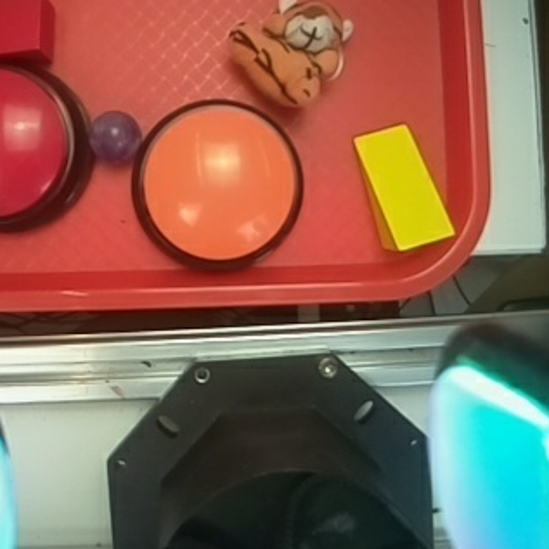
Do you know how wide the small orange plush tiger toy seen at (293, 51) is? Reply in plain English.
Width-wise, the small orange plush tiger toy seen at (293, 51) comes in at 5.3 cm.
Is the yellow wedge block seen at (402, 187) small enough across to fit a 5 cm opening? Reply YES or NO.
YES
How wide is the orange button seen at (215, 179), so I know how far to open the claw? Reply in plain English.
The real width of the orange button seen at (215, 179) is roughly 8.1 cm.
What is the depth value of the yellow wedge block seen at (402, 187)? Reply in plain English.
Measured from the camera, the yellow wedge block seen at (402, 187) is 28.7 cm away.
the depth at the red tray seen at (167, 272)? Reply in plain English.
The distance between the lens and the red tray seen at (167, 272) is 29.7 cm.
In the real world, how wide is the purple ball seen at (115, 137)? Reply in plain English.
From the image, the width of the purple ball seen at (115, 137) is estimated at 2.5 cm.
